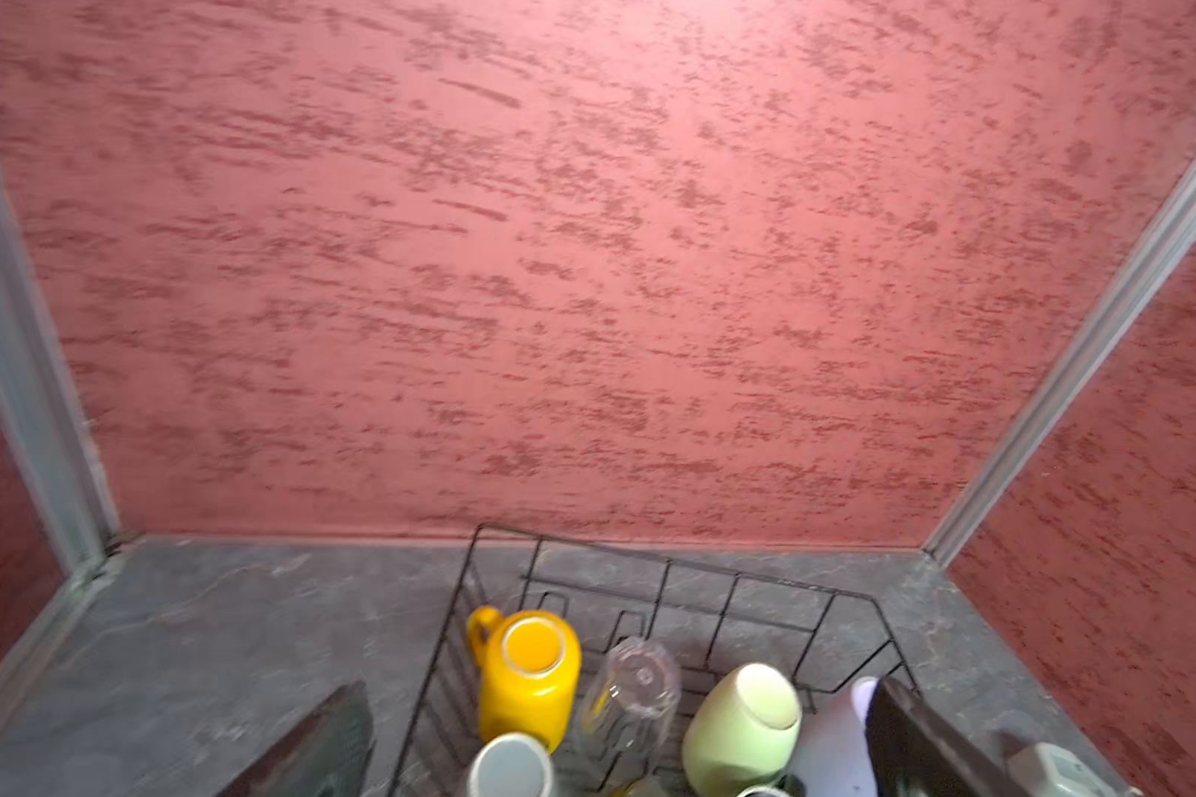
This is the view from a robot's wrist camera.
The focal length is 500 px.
**If the photo is revealed on screen with a downward wipe, which of the lilac tumbler or the yellow mug at (x=526, y=646) shows up first?
1) the yellow mug 2) the lilac tumbler**
1) the yellow mug

**Suppose the arm on whichever side of the frame is closer handles the lilac tumbler. Is that the right-side arm?
1) yes 2) no**
1) yes

**A vertical line starts at the photo's centre and slides sideways. To cross the lilac tumbler before reaching a side edge, which way should it slide, right or left?
1) left 2) right**
2) right

**To crop the yellow mug at (x=526, y=646) out of the photo while keeping the lilac tumbler, which edge should you trim from: bottom or top?
1) top 2) bottom**
1) top

**Which direction, right or left as seen in the image, should the yellow mug at (x=526, y=646) be nudged to get it farther from the pale green mug at (x=739, y=740)?
1) right 2) left**
2) left

